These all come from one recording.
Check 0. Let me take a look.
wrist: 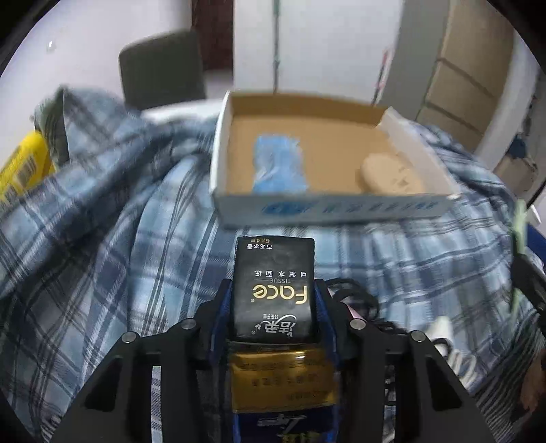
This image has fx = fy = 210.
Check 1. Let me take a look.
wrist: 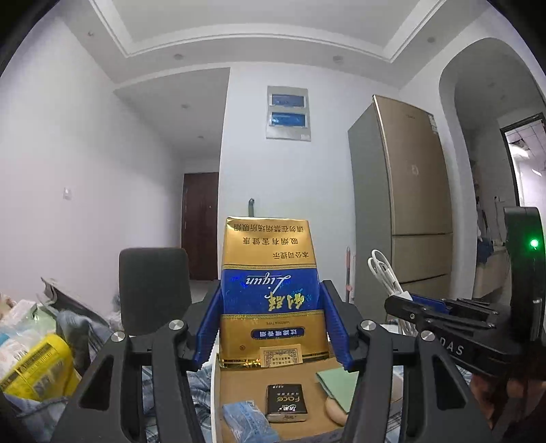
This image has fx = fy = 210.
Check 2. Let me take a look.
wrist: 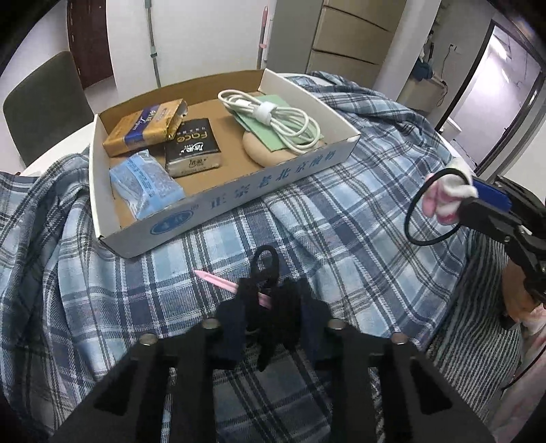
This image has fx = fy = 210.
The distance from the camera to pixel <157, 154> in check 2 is 17.5 cm.
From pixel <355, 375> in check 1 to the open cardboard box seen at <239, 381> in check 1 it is 17.7 cm.
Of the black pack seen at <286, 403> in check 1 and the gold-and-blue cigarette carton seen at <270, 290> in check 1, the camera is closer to the gold-and-blue cigarette carton.
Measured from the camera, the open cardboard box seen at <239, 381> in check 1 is 25.9 cm away.
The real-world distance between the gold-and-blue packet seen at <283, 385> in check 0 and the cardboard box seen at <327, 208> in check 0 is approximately 11.8 cm.
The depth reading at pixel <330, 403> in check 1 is 19.1 cm.
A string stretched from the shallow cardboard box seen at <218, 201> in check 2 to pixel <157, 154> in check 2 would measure 10.1 cm.
